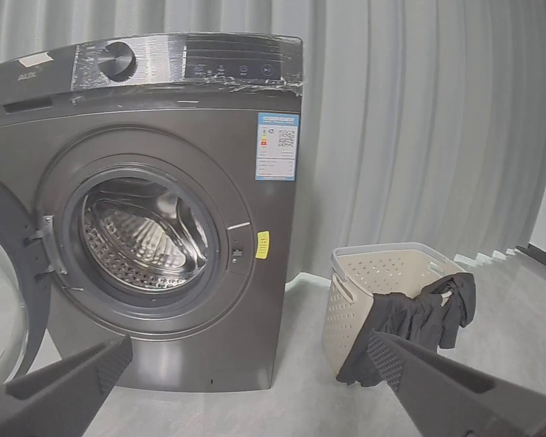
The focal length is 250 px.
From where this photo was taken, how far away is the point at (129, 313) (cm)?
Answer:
47.8 cm
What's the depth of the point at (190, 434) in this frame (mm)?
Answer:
492 mm
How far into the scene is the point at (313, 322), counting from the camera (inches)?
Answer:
37.1 in
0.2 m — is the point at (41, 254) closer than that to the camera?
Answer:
No
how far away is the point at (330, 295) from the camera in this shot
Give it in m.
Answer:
0.757 m
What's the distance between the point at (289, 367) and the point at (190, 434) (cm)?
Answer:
35.7 cm
